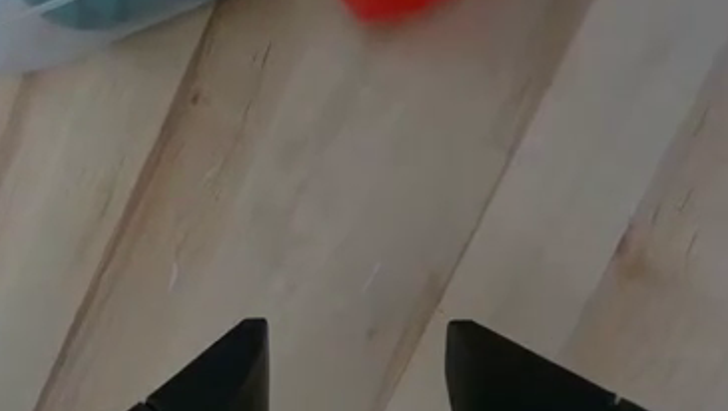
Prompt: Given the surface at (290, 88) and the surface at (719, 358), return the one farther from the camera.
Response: surface at (290, 88)

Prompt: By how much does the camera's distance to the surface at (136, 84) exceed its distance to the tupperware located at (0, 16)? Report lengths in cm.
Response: 6.4

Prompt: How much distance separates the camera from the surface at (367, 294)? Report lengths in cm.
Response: 25.5

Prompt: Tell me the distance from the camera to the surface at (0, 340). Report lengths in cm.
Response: 28.5

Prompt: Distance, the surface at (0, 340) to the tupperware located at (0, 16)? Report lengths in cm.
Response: 15.2

